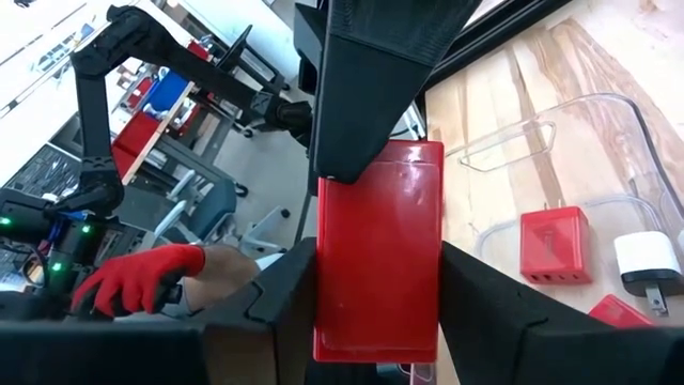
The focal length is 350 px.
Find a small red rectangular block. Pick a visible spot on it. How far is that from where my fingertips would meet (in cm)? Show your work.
Where the fingertips would meet: at (375, 254), depth ≈ 10.9 cm
Small red rectangular block: at (554, 229), depth ≈ 27.6 cm
Ahead = object depth − fingertip depth = 27.6 − 10.9 = 16.7 cm
Right of the fingertips ≈ 15.9 cm
Down from the fingertips ≈ 0.9 cm
Straight-line distance = √(ahead² + right² + down²) = √(16.7² + 15.9² + 0.9²) = 23.1 cm
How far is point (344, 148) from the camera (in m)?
0.086
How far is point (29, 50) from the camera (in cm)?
335.9
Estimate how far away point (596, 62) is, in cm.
37.1
